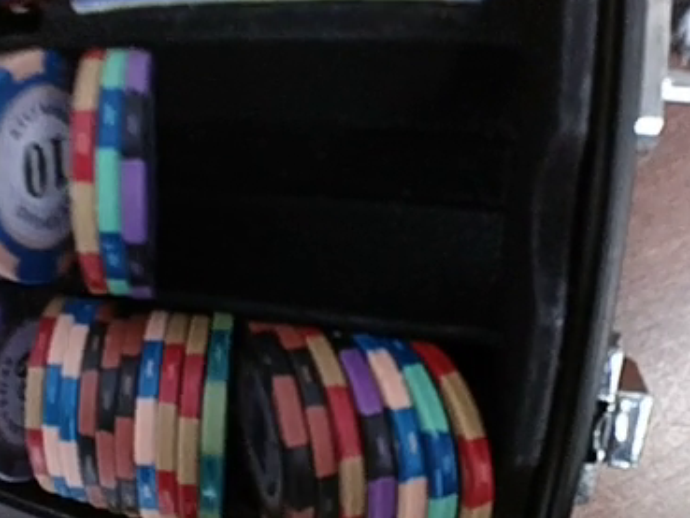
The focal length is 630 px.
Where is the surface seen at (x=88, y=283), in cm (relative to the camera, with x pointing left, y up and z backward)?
(3.8, -0.4, -8.9)

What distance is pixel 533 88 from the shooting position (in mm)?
72

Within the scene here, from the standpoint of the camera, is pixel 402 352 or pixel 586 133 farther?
pixel 402 352

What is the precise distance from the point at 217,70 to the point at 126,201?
0.034 m

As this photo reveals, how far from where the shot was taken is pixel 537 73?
0.070 meters

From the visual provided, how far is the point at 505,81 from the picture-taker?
0.088 m

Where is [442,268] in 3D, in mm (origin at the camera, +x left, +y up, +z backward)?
(-15, -1, -98)

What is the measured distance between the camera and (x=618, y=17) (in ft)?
0.206

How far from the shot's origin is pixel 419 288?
97 millimetres

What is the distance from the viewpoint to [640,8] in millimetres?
62

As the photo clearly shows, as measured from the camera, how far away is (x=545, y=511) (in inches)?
3.36

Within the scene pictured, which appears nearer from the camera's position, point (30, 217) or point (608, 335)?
point (608, 335)

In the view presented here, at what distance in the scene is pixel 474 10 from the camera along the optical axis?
76 mm

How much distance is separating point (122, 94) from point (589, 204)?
0.062 meters

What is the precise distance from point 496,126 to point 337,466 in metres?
0.057

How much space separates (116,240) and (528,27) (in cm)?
6.1

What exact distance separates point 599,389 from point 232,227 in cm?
6.7

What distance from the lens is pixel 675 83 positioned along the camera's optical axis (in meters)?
0.070

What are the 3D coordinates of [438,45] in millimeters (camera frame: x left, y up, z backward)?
(-12, 29, -81)
